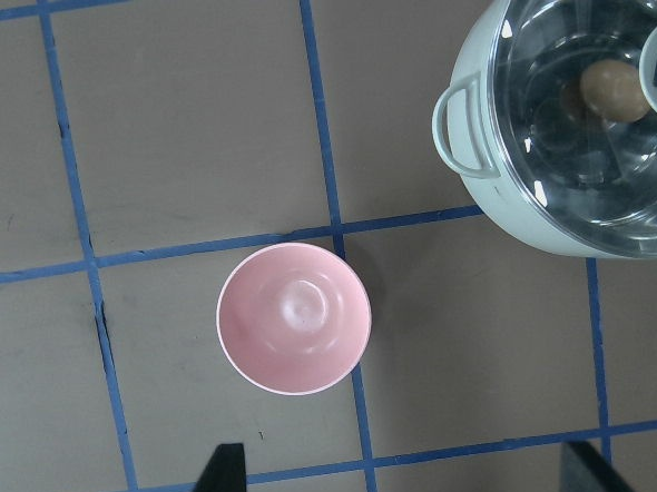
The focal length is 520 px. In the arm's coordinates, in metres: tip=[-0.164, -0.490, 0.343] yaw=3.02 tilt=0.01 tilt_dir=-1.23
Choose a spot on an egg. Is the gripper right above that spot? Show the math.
Egg: pixel (609, 84)
Spot straight below the gripper: (374, 294)
Offset right in the image ≈ 0.188 m
Offset up in the image ≈ 0.180 m
Image right, in the arm's axes = (cos(yaw), sin(yaw)) = (cos(3.02), sin(3.02)) = (-0.993, 0.121)
Image up, in the arm's axes = (-sin(yaw), cos(yaw)) = (-0.121, -0.993)
Move = offset right × image right + offset up × image up = 0.188 × (-0.993, 0.121) + 0.180 × (-0.121, -0.993) = (-0.208, -0.156) m
New position = tip + move = (-0.164, -0.490) + (-0.208, -0.156) = (-0.372, -0.646) m
Length of the move = √((-0.208)² + (-0.156)²) = 0.260 m
Lined up (within 0.02 m)? 0.260 ≥ 0.02, so no
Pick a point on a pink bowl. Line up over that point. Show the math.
Pink bowl: pixel (293, 316)
Spot straight below the gripper: (374, 294)
Offset right in the image ≈ -0.078 m
Offset up in the image ≈ -0.020 m
Image right, in the arm's axes = (cos(yaw), sin(yaw)) = (cos(3.02), sin(3.02)) = (-0.993, 0.121)
Image up, in the arm's axes = (-sin(yaw), cos(yaw)) = (-0.121, -0.993)
Move = offset right × image right + offset up × image up = -0.078 × (-0.993, 0.121) + (-0.020) × (-0.121, -0.993) = (0.080, 0.010) m
New position = tip + move = (-0.164, -0.490) + (0.080, 0.010) = (-0.084, -0.480) m
Length of the move = √(0.080² + 0.010²) = 0.081 m
Lined up already (within 0.02 m)? 0.081 ≥ 0.02, so no
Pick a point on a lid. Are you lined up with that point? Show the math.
Lid: pixel (619, 177)
Spot straight below the gripper: (374, 294)
Offset right in the image ≈ 0.207 m
Offset up in the image ≈ 0.107 m
Image right, in the arm's axes = (cos(yaw), sin(yaw)) = (cos(3.02), sin(3.02)) = (-0.993, 0.121)
Image up, in the arm's axes = (-sin(yaw), cos(yaw)) = (-0.121, -0.993)
Move = offset right × image right + offset up × image up = 0.207 × (-0.993, 0.121) + 0.107 × (-0.121, -0.993) = (-0.218, -0.081) m
New position = tip + move = (-0.164, -0.490) + (-0.218, -0.081) = (-0.382, -0.571) m
Length of the move = √((-0.218)² + (-0.081)²) = 0.233 m
Lined up (within 0.02 m)? 0.233 ≥ 0.02, so no
